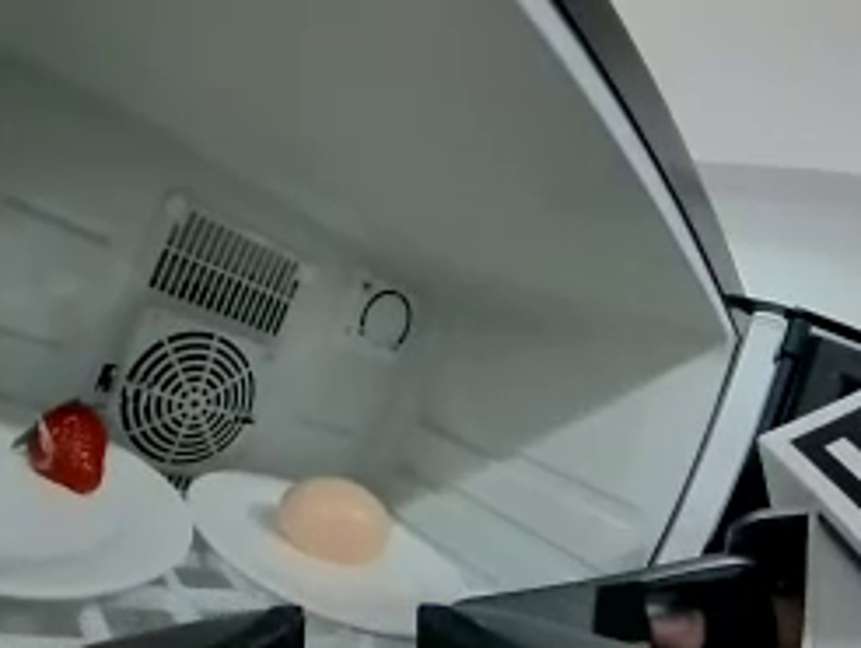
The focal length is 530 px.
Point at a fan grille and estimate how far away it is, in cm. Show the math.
Pixel: (190, 394)
Edges: (120, 399), (253, 399)
Apparent span = 253 - 120 = 133 px
Actual span ≈ 7.6 cm
Depth = focal length × actual span / apparent span = 530 × 7.6 / 133 = 30.3 cm
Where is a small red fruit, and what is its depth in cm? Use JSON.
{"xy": [71, 436], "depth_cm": 19.6}
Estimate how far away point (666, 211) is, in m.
0.162
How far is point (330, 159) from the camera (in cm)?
22.1
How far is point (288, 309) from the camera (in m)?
0.320
